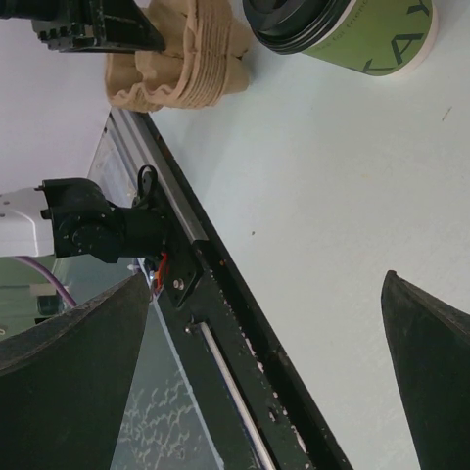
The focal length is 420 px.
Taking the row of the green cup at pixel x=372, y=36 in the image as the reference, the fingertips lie below it.
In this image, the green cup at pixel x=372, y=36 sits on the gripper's right.
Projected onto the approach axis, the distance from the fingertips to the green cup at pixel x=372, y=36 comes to 170 millimeters.
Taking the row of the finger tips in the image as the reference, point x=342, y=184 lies above it.
